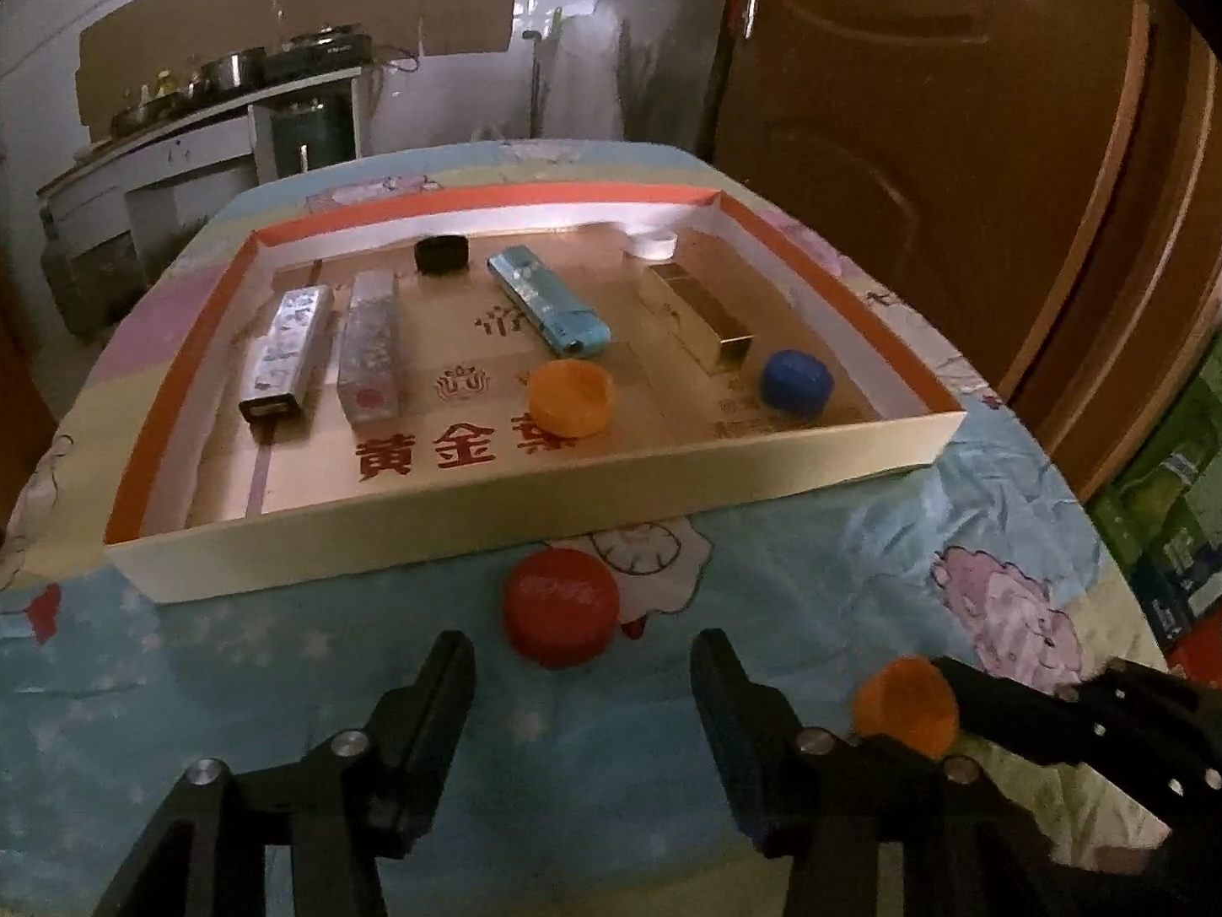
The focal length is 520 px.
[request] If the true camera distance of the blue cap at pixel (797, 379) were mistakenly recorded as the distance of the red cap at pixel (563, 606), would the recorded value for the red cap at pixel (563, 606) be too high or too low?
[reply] Too high.
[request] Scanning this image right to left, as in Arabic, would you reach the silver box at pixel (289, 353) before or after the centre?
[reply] After.
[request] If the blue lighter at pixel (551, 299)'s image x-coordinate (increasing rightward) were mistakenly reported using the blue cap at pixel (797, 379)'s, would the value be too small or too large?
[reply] Too large.
